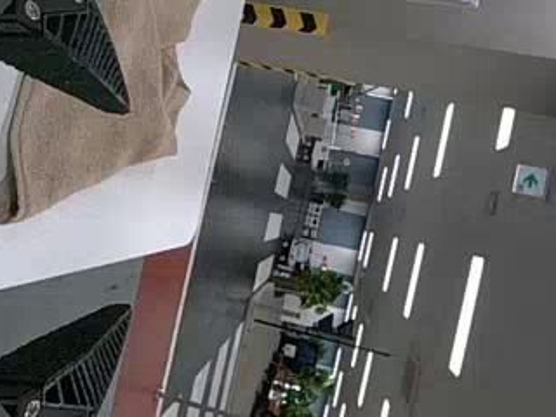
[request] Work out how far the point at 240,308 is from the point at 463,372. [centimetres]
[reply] 331.7 cm
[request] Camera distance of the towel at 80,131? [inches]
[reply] 13.8 in
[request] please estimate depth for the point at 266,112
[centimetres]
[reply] 500.7 cm
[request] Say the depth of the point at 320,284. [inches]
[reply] 367.3 in
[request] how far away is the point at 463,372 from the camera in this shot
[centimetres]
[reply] 377.7 cm
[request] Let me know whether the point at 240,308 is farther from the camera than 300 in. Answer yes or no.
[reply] no
